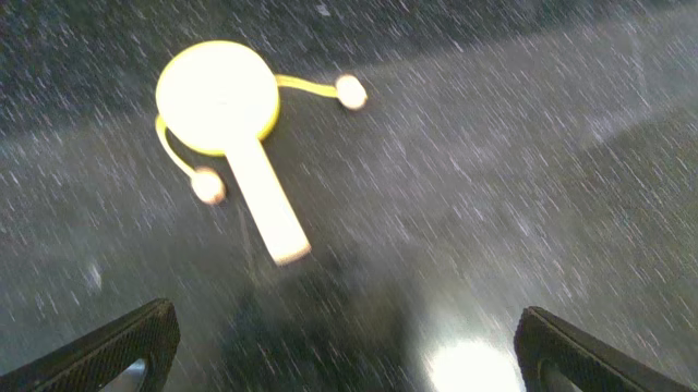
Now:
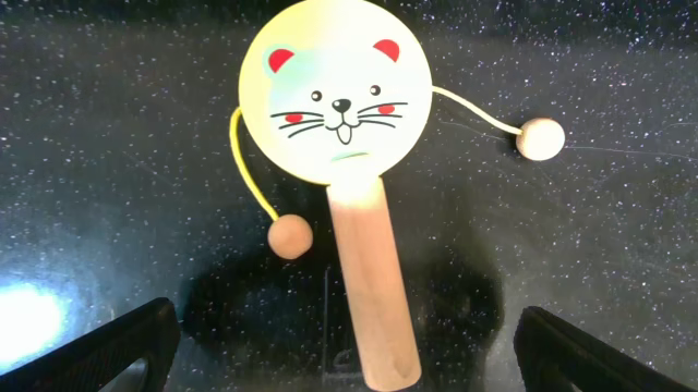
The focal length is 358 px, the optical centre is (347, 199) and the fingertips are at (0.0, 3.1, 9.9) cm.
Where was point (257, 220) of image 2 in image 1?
[186, 185]
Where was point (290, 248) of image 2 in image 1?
[208, 192]
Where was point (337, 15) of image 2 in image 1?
[204, 55]
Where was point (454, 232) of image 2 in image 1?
[319, 163]
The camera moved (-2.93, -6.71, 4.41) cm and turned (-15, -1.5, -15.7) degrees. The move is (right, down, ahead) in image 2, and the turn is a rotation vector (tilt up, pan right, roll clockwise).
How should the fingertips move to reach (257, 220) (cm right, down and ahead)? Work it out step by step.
Same point in image 1: (186, 185)
Lens distortion: small
With the camera's turn undone = (186, 185) rotated by (15, 1.5, 15.7) degrees = (211, 45)
Disparity in y = 45 - 220 = -175 px
Pixels from centre = 45 - 199 = -154 px
Depth = (focal length × move down - pixels from centre × move ahead) / disparity = (358 × (-6.71) - (-154) × 4.41) / (-175) = (-2402.18 - (-679.14)) / (-175) = -1723.04 / (-175) = 9.8 cm
Right of the camera = (x - centre x) × depth / focal length = (257 - 347) × 9.8 / 358 = -2.5 cm
Down from the camera = (y - centre y) × depth / focal length = (220 - 199) × 9.8 / 358 = 0.6 cm
From the fingertips = (right, down, depth) - fingertips = (-2.5, 0.6, 9.8) - (0.0, 3.1, 9.9) = (-2.5, -2.5, -0.1) cm
Between the fingers? no
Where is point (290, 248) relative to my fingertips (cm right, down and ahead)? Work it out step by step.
Same point in image 1: (208, 192)
Lens distortion: small
With the camera's turn undone = (208, 192) rotated by (15, 1.5, 15.7) degrees = (232, 59)
Disparity in y = 59 - 248 = -189 px
Pixels from centre = 59 - 199 = -140 px
Depth = (focal length × move down - pixels from centre × move ahead) / disparity = (358 × (-6.71) - (-140) × 4.41) / (-189) = (-2402.18 - (-617.4)) / (-189) = -1784.78 / (-189) = 9.4 cm
Right of the camera = (x - centre x) × depth / focal length = (290 - 347) × 9.4 / 358 = -1.5 cm
Down from the camera = (y - centre y) × depth / focal length = (248 - 199) × 9.4 / 358 = 1.3 cm
From the fingertips = (right, down, depth) - fingertips = (-1.5, 1.3, 9.4) - (0.0, 3.1, 9.9) = (-1.5, -1.8, -0.5) cm
Between the fingers? maybe
